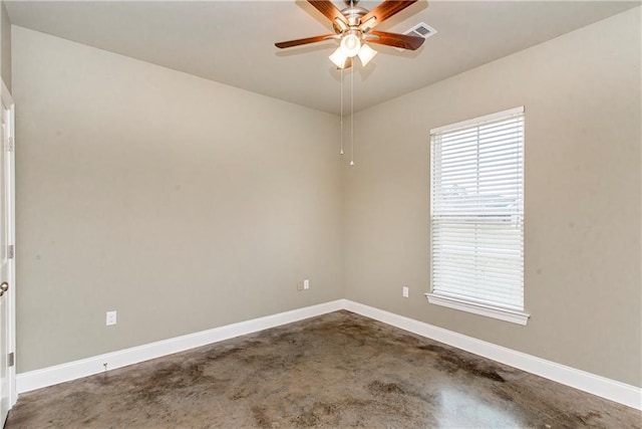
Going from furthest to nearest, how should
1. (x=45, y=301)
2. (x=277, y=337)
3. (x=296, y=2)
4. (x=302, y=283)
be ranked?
(x=302, y=283)
(x=277, y=337)
(x=45, y=301)
(x=296, y=2)

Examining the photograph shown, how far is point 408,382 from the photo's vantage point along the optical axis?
2.71 m

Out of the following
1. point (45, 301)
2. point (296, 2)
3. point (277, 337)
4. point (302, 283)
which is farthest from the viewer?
point (302, 283)

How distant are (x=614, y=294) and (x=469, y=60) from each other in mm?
2293

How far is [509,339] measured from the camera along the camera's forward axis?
3.03m

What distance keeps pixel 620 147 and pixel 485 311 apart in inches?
68.4

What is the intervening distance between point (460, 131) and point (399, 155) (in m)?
0.80

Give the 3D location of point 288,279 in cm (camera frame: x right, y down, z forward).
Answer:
(-42, 84, 426)

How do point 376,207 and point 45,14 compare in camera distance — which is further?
point 376,207

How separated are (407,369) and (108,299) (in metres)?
2.75

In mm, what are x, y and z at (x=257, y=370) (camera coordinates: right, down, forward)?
(-567, 1383, 2936)

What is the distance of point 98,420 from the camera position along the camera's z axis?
7.27 feet

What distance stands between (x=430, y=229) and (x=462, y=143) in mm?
983

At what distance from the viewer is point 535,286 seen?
2.87 metres

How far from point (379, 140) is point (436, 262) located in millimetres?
1721

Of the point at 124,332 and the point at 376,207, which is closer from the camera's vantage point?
the point at 124,332

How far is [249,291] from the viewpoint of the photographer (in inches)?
154

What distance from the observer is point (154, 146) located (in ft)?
10.6

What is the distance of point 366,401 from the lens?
244 centimetres

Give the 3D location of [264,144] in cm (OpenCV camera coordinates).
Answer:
(-70, -87, 407)

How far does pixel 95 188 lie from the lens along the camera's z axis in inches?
115

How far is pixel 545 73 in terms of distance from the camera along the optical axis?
2.81m

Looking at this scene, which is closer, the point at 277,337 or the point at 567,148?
the point at 567,148
